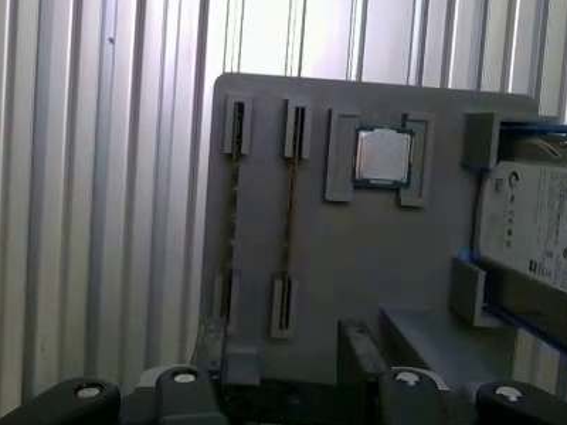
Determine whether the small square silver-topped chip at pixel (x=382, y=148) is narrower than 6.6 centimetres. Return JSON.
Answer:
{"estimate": true}
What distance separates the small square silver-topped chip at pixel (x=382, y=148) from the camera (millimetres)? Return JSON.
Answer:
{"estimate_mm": 339}
